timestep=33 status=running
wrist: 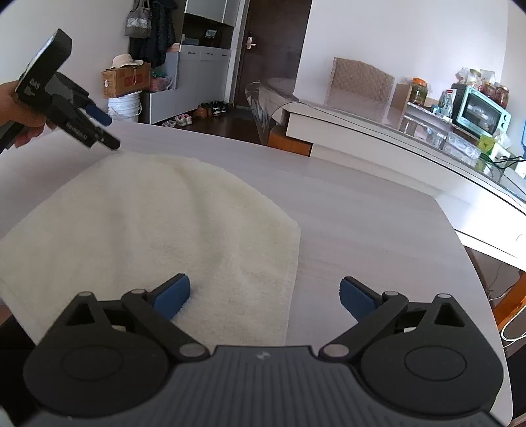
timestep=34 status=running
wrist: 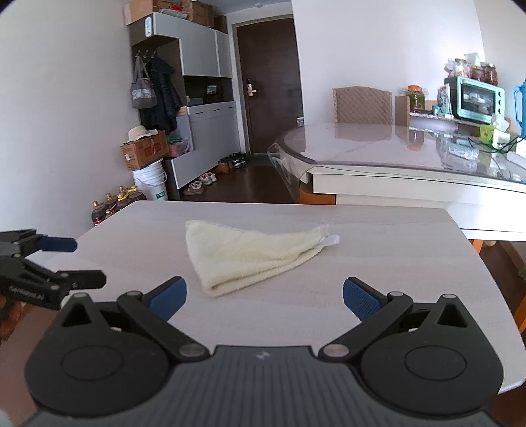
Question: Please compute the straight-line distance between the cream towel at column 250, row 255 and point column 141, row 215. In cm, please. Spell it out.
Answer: Thirty-five centimetres

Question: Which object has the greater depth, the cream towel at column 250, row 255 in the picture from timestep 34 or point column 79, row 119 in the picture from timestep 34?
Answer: Point column 79, row 119 in the picture from timestep 34

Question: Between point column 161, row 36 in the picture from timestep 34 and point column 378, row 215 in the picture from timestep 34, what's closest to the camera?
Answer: Point column 378, row 215 in the picture from timestep 34

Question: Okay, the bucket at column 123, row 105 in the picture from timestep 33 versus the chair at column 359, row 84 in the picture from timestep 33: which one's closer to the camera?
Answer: The chair

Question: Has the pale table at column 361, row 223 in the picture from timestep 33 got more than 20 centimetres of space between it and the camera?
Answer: Yes

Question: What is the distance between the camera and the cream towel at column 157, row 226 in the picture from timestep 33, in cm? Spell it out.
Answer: Twenty centimetres

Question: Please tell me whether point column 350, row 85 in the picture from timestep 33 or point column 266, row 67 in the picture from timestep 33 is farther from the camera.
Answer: Point column 266, row 67 in the picture from timestep 33

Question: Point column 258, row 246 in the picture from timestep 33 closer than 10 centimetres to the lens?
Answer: No

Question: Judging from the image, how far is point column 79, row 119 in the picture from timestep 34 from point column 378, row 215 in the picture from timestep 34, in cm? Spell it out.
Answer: Two hundred fourteen centimetres

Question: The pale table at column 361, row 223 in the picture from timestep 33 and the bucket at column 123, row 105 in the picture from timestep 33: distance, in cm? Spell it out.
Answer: Two hundred ten centimetres

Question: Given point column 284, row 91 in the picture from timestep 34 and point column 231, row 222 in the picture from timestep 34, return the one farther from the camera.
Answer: Point column 284, row 91 in the picture from timestep 34

